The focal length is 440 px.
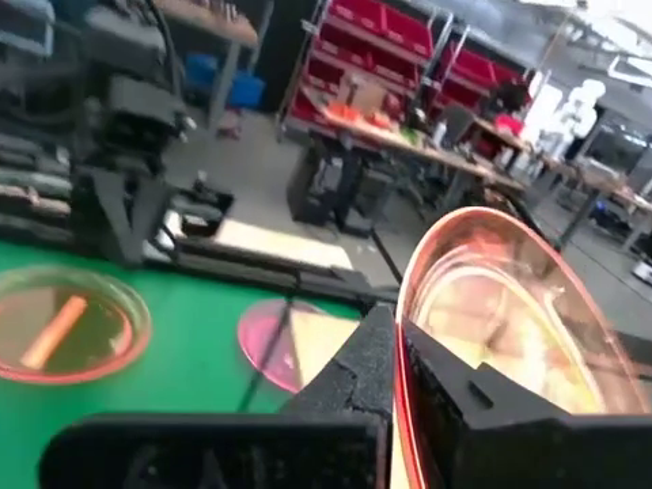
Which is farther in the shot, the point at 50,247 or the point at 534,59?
the point at 534,59

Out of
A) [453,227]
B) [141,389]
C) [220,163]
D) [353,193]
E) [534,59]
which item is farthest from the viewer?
[534,59]

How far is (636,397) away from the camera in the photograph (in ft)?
0.49

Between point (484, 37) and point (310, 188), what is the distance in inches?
107.87

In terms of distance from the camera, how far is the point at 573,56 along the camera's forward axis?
4.54m

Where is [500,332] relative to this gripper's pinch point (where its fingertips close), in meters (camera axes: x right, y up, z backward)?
(0.047, -0.013, -0.046)

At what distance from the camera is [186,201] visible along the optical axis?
0.39m

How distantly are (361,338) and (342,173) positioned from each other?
276.0cm

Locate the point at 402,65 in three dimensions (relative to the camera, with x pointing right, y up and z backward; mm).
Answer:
(695, 1609, -3927)

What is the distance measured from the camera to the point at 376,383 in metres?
0.07

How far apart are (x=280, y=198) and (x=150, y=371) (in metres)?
2.67

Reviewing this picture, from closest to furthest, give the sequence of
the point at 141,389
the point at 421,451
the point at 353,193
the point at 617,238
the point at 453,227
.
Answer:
1. the point at 421,451
2. the point at 453,227
3. the point at 141,389
4. the point at 353,193
5. the point at 617,238

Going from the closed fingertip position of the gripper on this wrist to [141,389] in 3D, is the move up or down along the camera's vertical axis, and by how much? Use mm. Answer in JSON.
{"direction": "down", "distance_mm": 111}

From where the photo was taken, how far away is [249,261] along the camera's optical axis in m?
0.63

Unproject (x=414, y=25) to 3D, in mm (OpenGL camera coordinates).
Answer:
(779, 1914, -3791)

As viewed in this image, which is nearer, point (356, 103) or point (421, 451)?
point (421, 451)

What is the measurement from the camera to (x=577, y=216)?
350.2 centimetres

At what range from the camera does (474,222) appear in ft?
0.50

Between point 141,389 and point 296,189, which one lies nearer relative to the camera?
point 141,389

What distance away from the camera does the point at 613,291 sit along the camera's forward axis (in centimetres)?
402.6

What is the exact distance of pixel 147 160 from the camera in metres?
0.36

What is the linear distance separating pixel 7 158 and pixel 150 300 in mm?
228

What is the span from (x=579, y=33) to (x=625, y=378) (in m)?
5.47

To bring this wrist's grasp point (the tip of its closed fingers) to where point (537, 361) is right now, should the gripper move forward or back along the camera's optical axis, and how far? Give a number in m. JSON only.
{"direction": "forward", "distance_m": 0.045}

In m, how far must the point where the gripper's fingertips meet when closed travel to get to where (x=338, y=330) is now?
0.23

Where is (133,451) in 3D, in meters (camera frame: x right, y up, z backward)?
(-0.016, -0.017, -0.037)

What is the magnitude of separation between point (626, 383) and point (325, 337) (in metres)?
0.20
